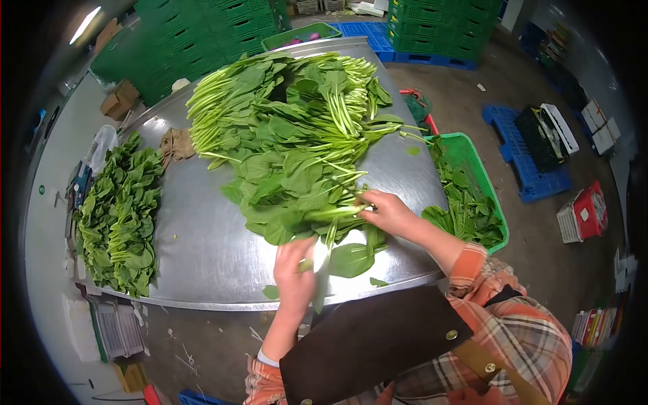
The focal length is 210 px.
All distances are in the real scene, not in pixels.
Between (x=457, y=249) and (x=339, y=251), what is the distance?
0.961 ft

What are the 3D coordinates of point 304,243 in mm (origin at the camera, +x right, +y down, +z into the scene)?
(-39, 59, 327)

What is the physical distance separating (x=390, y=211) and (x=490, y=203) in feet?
2.602

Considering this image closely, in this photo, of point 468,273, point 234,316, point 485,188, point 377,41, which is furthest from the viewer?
point 377,41

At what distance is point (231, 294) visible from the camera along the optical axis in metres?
0.507

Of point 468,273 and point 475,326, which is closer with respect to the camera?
point 475,326

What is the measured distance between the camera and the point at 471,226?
2.949 ft

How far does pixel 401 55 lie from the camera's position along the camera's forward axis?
5.575ft

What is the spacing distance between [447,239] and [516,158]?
1.805 metres

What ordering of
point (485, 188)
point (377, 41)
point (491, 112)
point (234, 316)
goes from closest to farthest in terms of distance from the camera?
point (485, 188) < point (234, 316) < point (491, 112) < point (377, 41)

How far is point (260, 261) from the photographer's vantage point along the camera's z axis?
535 mm

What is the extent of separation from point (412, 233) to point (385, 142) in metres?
0.363

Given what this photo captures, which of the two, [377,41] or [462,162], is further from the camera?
[377,41]

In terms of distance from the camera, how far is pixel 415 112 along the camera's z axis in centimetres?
118.8

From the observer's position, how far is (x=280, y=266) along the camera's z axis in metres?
0.312

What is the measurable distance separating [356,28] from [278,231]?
276.1cm

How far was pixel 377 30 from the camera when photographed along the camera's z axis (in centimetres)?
186.1

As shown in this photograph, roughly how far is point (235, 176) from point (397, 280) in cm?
58.0

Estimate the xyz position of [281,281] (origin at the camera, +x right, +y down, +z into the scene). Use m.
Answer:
(-0.074, 0.118, 0.302)

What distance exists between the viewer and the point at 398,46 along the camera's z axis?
1.612 meters

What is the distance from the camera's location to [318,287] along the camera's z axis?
450 mm

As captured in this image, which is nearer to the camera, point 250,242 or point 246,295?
point 246,295

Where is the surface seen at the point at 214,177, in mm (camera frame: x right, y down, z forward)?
(-395, -100, 638)
